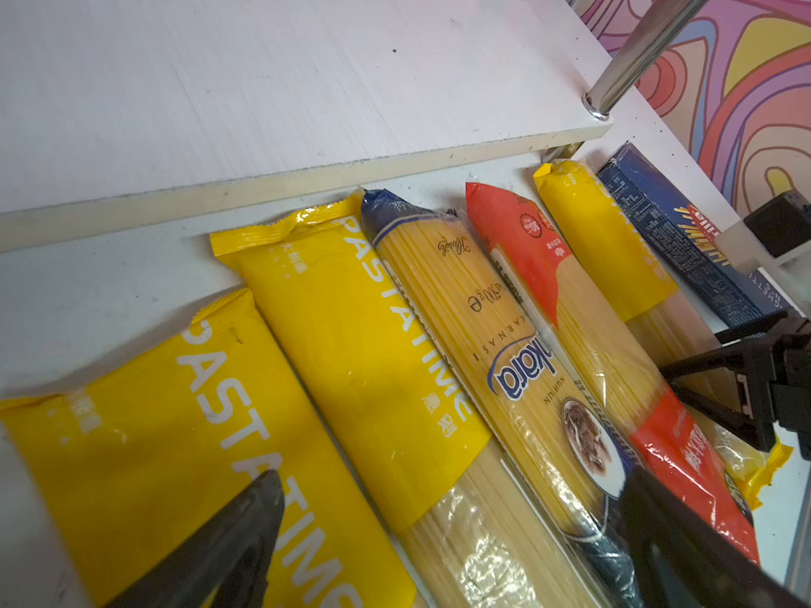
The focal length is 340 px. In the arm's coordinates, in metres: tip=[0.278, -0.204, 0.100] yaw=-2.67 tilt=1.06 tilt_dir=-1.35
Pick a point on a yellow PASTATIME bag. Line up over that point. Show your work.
Yellow PASTATIME bag: pixel (144, 448)
Spot straight below the gripper: (381, 503)
Error right in the image ≈ -0.090 m
Error up in the image ≈ 0.015 m
Image right, in the arm's axes = (cos(yaw), sin(yaw)) = (cos(-2.67), sin(-2.67)) = (-0.891, -0.454)
Image up, in the arm's axes = (-sin(yaw), cos(yaw)) = (0.454, -0.891)
Move = error right × image right + error up × image up = -0.090 × (-0.891, -0.454) + 0.015 × (0.454, -0.891) = (0.087, 0.027) m
Goal = tip + move = (0.278, -0.204) + (0.087, 0.027) = (0.365, -0.177) m
Distance to move = √(0.087² + 0.027²) = 0.091 m
Lined up before moving (within 0.02 m)? 0.091 ≥ 0.02, so no
